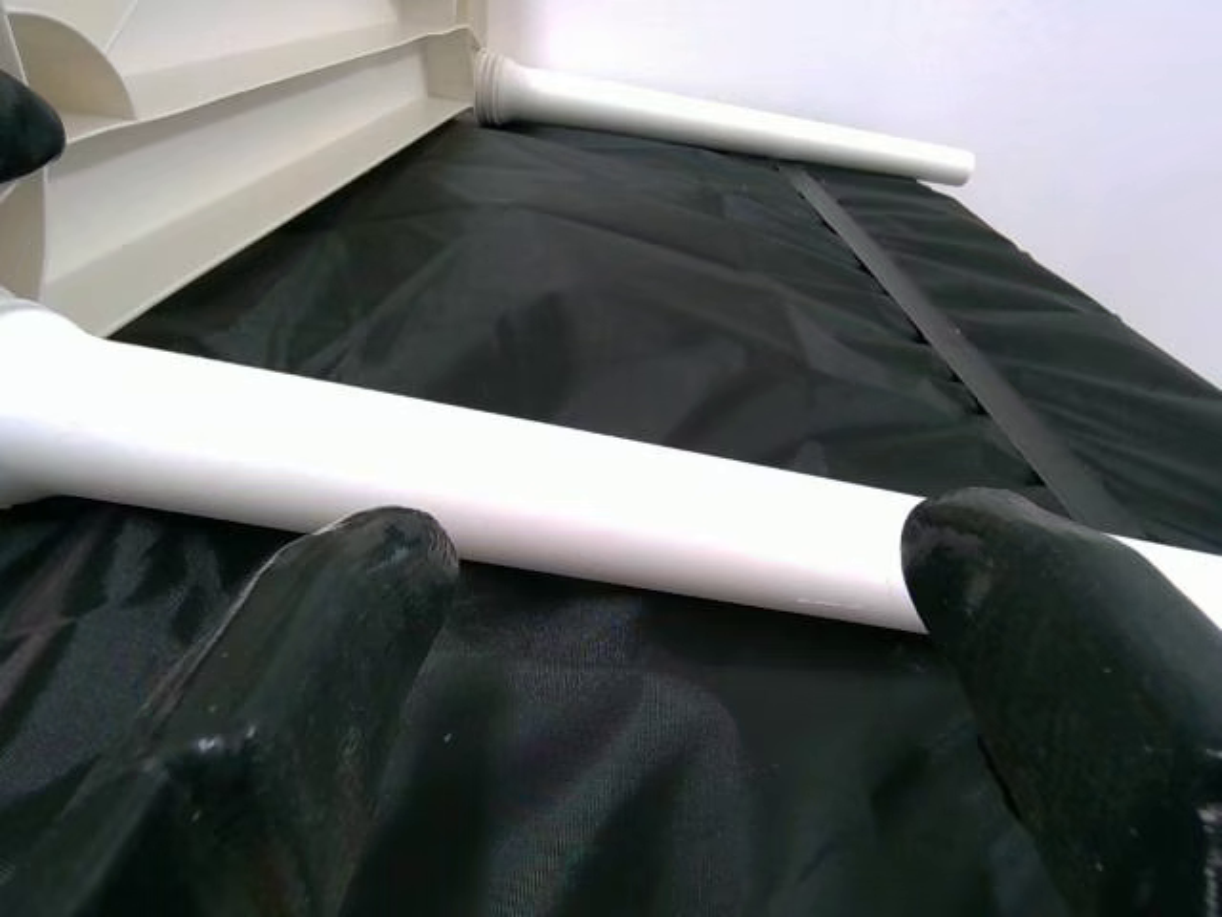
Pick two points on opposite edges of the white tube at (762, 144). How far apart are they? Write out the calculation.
Physical span ≈ 37.1 cm
Edge pixels: (475, 85), (957, 185)
Span in pixels = √((957 − 475)² + (185 − 85)²) = 492 px
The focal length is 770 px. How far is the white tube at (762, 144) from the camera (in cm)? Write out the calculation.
Depth = focal length × physical span ÷ span in pixels = 770 × 37.1 ÷ 492 = 58.1 cm
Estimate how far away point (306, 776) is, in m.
0.063
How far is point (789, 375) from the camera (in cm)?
24.7
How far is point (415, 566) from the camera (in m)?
0.089
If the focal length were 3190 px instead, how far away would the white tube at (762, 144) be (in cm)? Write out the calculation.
Depth = focal length × physical span ÷ span in pixels = 3190 × 37.1 ÷ 492 = 240.5 cm
